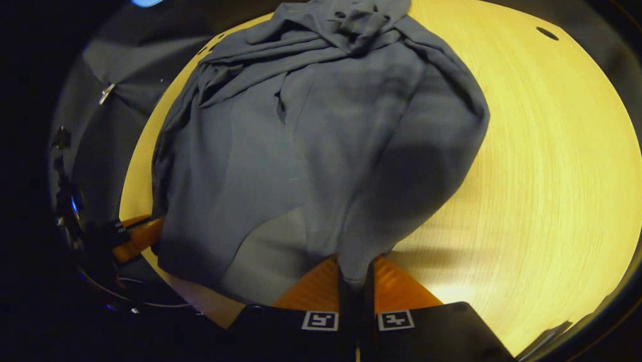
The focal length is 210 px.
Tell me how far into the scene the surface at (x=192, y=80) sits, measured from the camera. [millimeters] 267 mm
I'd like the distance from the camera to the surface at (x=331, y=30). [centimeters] 18.8 cm
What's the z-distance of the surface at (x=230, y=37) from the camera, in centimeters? 30.7 cm
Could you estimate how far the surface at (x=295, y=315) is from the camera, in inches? 2.7 in
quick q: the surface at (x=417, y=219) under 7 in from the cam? yes
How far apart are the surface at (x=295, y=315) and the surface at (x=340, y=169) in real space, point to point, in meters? 0.117 m
